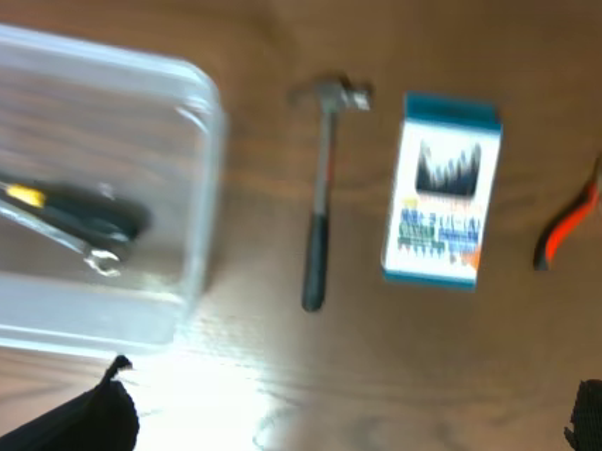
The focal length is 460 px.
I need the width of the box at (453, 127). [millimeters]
Around 74 mm, I'd say.
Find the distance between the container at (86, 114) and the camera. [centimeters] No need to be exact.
The camera is 35 cm from the container at (86, 114).
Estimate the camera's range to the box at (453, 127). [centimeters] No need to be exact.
It's 35 cm away.
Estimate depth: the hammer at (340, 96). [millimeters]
Roughly 349 mm from the viewpoint.
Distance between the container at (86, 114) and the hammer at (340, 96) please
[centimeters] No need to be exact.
Somewhere around 20 cm.
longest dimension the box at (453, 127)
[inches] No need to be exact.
Roughly 6 in at its longest.
